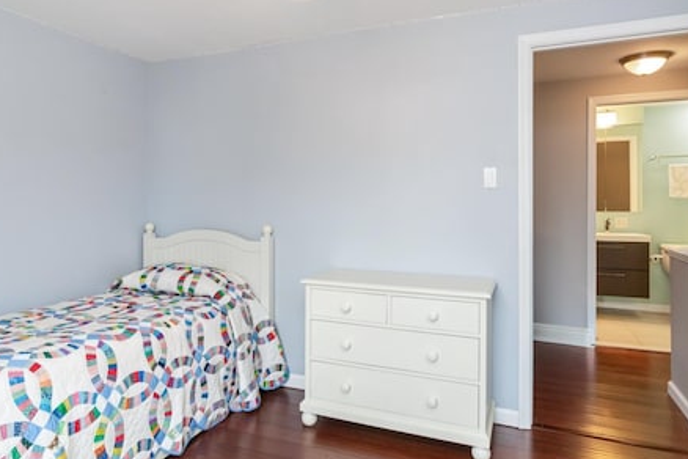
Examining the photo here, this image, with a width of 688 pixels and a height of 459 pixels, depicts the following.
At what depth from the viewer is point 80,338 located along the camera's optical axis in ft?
6.64

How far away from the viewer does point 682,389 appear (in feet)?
9.63

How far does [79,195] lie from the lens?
2.93 metres

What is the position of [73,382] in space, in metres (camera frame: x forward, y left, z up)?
(1.85, 1.07, -0.60)

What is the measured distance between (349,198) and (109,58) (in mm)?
1917

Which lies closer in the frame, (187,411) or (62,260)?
(187,411)

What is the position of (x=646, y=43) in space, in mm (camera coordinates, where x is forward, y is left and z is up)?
(3127, -2009, 1245)

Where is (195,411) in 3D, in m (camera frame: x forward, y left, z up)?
(2.48, 0.78, -0.94)

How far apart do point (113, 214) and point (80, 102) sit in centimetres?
77

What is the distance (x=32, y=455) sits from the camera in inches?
66.3

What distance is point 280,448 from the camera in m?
2.38

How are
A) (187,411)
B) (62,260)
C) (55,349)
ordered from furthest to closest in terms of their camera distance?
(62,260) → (187,411) → (55,349)

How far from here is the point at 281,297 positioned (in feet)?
10.4

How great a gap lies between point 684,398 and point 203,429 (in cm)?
276

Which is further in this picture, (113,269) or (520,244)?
(113,269)

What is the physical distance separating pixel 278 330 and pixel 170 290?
0.75 meters

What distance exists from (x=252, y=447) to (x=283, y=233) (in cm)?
129

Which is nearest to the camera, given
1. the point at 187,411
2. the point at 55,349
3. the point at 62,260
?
the point at 55,349

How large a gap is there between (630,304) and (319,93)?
4628mm

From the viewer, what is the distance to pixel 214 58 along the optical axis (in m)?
3.25

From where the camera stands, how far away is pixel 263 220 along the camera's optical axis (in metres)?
3.18

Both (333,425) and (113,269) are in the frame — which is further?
(113,269)

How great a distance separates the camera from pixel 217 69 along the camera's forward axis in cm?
325
